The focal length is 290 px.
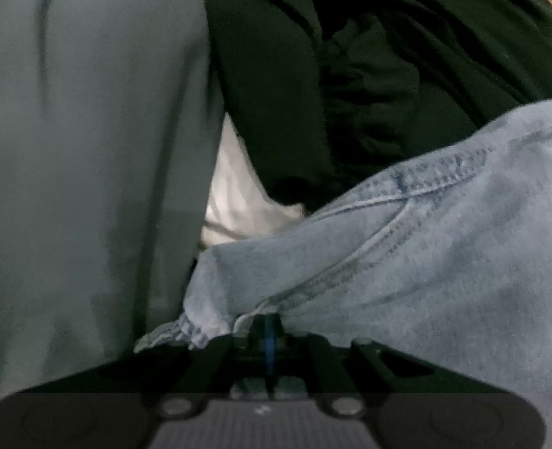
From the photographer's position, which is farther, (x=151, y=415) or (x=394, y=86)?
(x=394, y=86)

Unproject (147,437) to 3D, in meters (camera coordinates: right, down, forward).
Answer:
(-0.025, 0.041, 0.041)

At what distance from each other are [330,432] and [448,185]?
0.12 meters

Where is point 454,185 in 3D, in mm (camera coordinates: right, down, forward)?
(84, -20, 118)

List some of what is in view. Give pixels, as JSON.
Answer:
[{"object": "broad grey-green cloth", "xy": [69, 172]}, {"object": "crumpled black garment", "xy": [363, 93]}]

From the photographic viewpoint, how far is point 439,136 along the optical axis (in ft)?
0.47

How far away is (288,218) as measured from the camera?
16.9cm

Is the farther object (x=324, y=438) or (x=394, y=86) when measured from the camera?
(x=394, y=86)

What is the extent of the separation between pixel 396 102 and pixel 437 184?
62mm

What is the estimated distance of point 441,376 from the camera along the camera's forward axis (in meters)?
0.06

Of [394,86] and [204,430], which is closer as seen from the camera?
[204,430]

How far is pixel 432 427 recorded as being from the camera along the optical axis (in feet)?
0.14

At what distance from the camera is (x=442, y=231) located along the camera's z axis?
0.12 meters

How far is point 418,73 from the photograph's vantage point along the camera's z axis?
5.88 inches

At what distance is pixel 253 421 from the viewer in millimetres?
49

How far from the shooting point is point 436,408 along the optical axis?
48mm
